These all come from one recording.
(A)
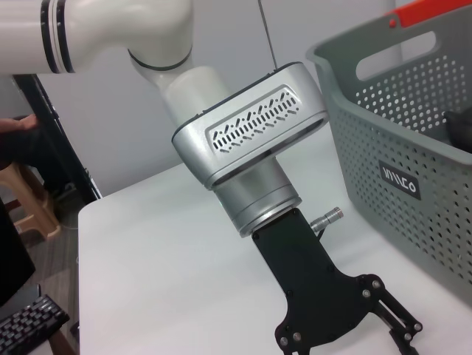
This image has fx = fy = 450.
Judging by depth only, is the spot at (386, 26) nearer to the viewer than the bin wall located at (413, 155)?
no
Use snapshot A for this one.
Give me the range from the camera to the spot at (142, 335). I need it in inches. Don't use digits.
nineteen inches
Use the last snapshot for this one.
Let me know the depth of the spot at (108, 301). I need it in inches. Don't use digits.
twenty-one inches
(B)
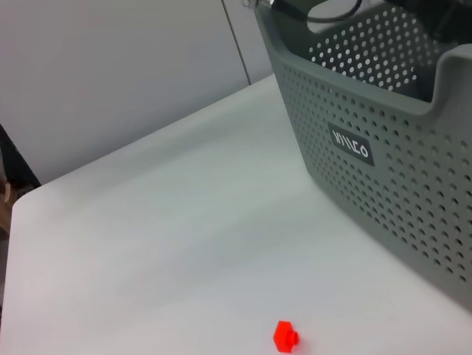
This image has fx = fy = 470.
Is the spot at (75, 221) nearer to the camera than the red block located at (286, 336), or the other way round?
the red block located at (286, 336)
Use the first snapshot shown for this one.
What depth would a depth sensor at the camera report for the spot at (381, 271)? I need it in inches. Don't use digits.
seventeen inches
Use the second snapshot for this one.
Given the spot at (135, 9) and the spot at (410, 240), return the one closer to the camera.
the spot at (410, 240)
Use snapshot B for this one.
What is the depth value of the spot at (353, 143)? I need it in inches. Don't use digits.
thirteen inches
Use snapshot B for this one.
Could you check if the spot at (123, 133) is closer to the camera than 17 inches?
no
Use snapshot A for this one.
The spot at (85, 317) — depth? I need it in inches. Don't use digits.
twenty-one inches
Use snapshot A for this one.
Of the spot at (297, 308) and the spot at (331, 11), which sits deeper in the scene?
the spot at (331, 11)
